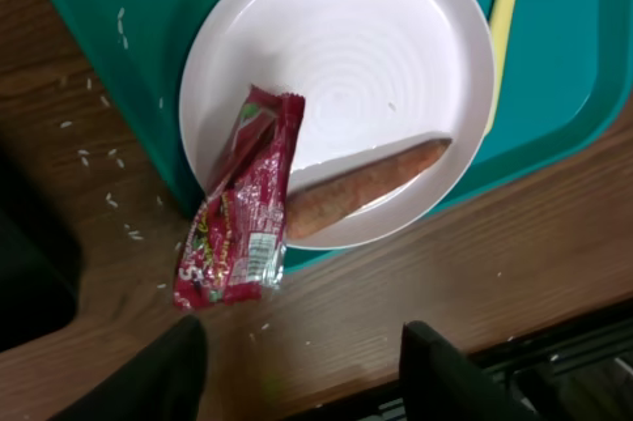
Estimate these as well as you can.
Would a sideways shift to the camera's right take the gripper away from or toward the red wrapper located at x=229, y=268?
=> Away from.
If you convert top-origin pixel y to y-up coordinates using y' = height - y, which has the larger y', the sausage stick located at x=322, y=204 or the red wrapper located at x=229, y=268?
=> The sausage stick.
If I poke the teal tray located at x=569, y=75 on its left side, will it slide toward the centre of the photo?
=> No.
